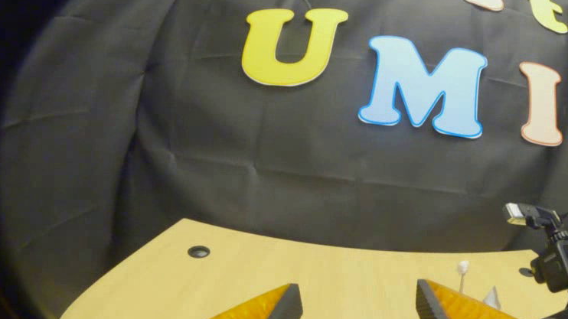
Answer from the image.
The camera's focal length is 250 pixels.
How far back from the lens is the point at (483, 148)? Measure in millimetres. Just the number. 654
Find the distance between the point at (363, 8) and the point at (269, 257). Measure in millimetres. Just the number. 1028
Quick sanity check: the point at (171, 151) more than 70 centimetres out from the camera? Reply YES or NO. YES
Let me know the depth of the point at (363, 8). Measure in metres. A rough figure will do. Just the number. 0.76
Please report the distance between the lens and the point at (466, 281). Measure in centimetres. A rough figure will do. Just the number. 43
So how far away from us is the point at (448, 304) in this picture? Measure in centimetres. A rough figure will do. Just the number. 8
